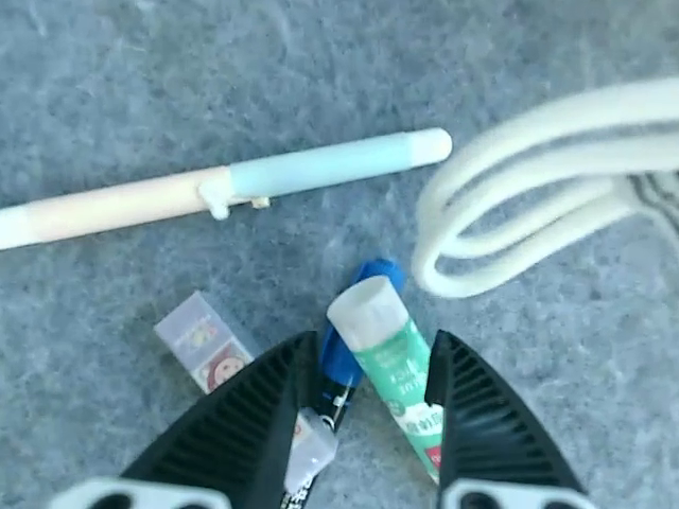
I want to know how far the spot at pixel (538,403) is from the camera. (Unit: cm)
Its depth is about 16.4 centimetres.

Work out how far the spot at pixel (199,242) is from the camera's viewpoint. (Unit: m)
The depth is 0.149 metres.

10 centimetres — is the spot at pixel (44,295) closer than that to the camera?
No

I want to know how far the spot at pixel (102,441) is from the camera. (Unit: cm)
Roughly 14.2 centimetres from the viewpoint.

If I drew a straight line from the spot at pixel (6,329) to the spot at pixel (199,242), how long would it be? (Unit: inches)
roughly 2.4 inches

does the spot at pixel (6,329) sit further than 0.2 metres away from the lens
No

